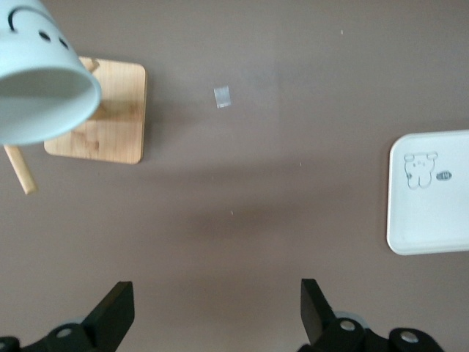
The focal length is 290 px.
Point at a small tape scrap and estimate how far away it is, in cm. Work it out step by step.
Position in the image: (222, 97)
Edges: (220, 87), (224, 107)
Apparent size = sqrt((224 - 220)**2 + (107 - 87)**2) = 20 px
Actual size ~ 3.3 cm
Depth = focal length * actual size / apparent size = 290 * 3.3 / 20 = 47.9 cm
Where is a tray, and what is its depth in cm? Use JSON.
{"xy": [432, 205], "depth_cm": 51.1}
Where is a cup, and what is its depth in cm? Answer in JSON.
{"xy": [40, 88], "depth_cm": 24.6}
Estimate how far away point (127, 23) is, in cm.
44.9
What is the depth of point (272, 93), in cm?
47.2
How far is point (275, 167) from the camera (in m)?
0.495
